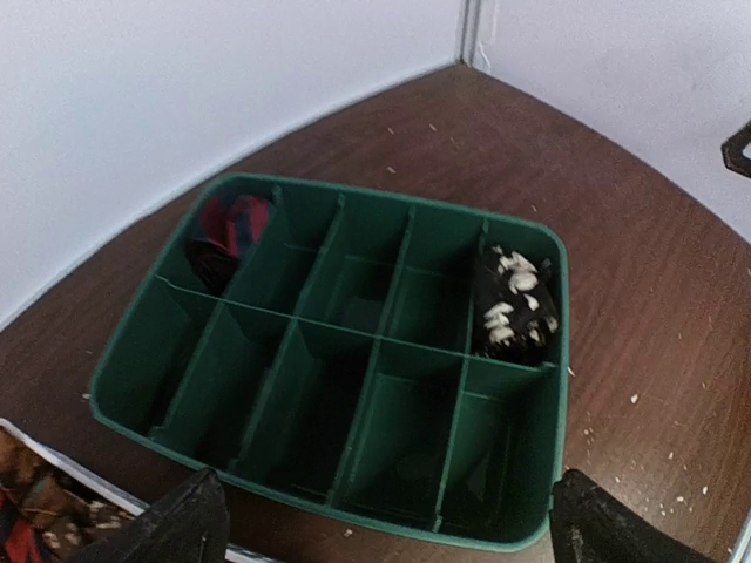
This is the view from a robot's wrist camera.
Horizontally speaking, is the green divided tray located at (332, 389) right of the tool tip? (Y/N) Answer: N
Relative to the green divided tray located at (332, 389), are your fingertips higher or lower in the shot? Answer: lower
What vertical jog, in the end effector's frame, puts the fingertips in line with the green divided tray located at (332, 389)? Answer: down by 11.0 cm
